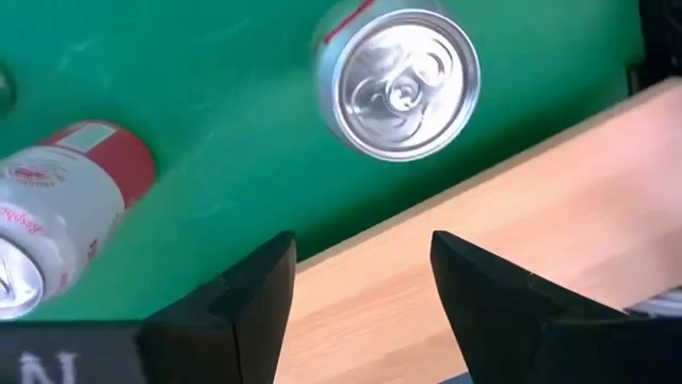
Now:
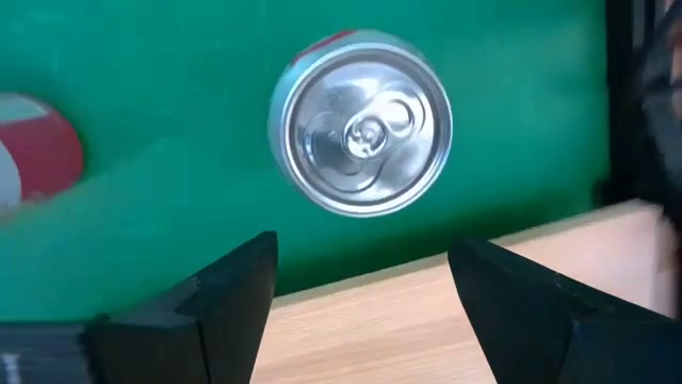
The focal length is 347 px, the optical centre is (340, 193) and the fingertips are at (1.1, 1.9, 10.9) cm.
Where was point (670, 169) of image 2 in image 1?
out of view
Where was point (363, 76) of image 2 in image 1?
[393, 39]
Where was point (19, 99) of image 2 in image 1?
[90, 125]
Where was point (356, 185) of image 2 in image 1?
[405, 133]
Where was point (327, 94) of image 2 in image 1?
[365, 63]
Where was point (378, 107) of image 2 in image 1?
[411, 63]
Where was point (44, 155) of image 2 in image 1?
[127, 166]
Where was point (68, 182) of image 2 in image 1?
[149, 184]
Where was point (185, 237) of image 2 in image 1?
[255, 207]
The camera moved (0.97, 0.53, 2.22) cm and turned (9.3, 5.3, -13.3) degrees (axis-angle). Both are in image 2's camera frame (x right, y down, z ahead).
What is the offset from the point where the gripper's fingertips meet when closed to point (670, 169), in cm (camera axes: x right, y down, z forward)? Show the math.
Match in image 1: out of view, so can't triangulate
Depth ≈ 21.5 cm
Right of the camera ≈ 20.8 cm
Down from the camera ≈ -1.5 cm
Offset = (right, down, depth) − fingertips = (20.8, -1.5, 21.5) − (1.1, 1.9, 10.9) = (19.7, -3.4, 10.6) cm
Would closing now pinch that exact spot? no
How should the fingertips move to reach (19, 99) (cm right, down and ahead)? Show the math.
Match in image 1: (90, 125)
Lens distortion: small
Without the rotation = (90, 125) rotated by (-9.3, -5.3, 13.3) degrees = (65, 118)
Shift in x = 65 − 19 = 46 px
Pixels from centre = 65 − 340 = -275 px
Depth = (focal length × move right − pixels from centre × move ahead) / shift = (347 × 0.97 − (-275) × 2.22) / 46 = (336.59 − (-610.5)) / 46 = 947.09 / 46 = 20.6 cm
Right of the camera ≈ -19.3 cm
Down from the camera ≈ -5.6 cm
Offset = (right, down, depth) − fingertips = (-19.3, -5.6, 20.6) − (1.1, 1.9, 10.9) = (-20.4, -7.5, 9.7) cm
Would closing now pinch that exact spot? no
